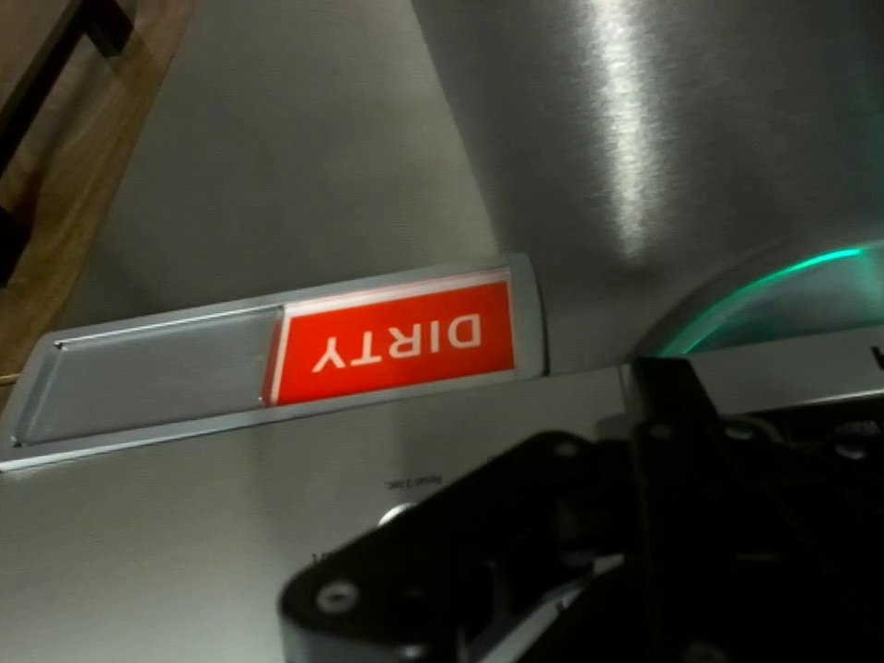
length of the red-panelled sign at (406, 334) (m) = 0.08
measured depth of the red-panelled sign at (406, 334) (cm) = 22
